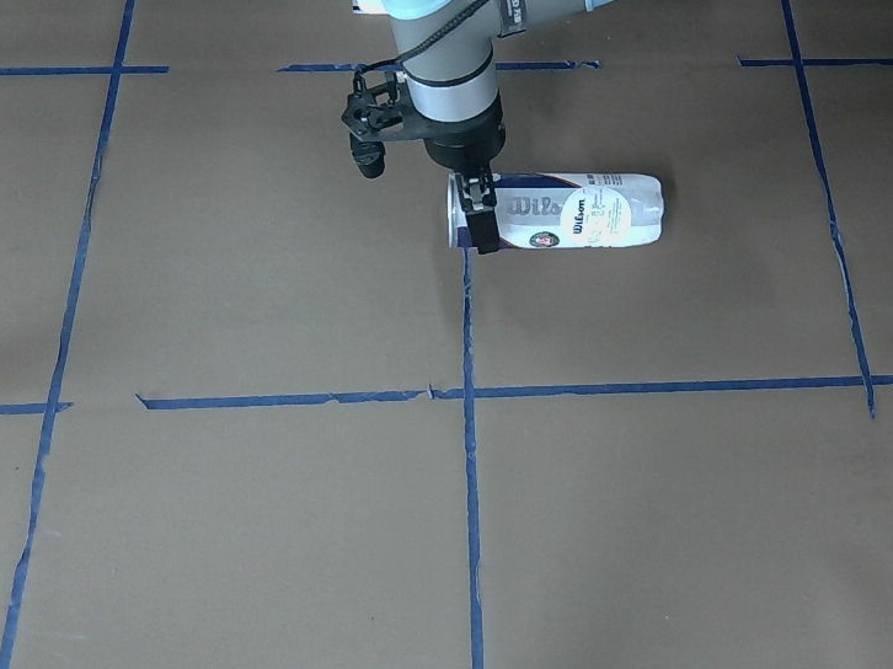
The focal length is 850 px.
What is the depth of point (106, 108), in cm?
95.2
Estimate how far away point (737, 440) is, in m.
0.83
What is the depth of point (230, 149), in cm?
93.2
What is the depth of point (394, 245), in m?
0.89
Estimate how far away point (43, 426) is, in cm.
80.3
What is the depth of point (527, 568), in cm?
76.9
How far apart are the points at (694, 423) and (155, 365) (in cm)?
53.1
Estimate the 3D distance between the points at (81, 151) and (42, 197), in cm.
6.4
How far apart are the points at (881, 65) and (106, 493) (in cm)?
96.3
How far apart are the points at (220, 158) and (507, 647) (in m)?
0.59
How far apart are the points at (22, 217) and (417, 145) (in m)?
0.42
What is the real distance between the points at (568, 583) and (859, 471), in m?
0.30
